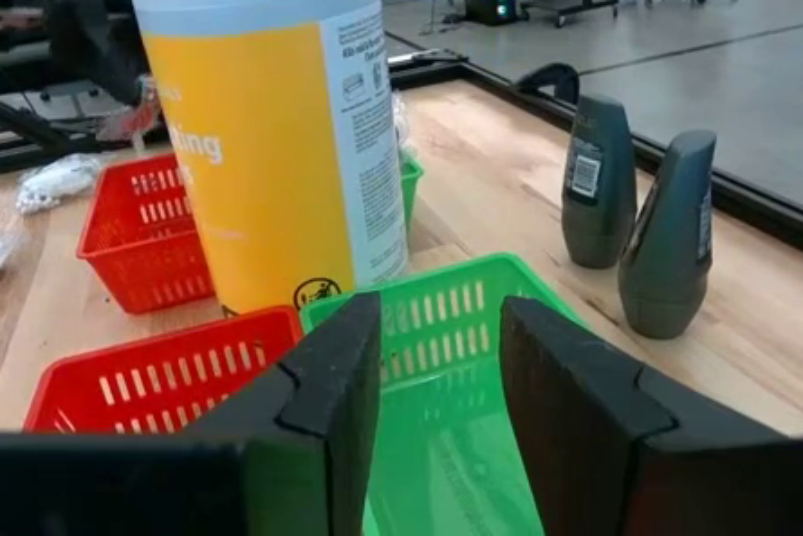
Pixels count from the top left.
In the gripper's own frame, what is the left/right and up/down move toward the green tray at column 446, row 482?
right 1.5 centimetres, down 14.0 centimetres
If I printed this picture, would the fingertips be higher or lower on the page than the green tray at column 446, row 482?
higher
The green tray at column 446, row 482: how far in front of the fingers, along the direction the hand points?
9.7 centimetres
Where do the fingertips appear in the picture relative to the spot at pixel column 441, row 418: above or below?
above
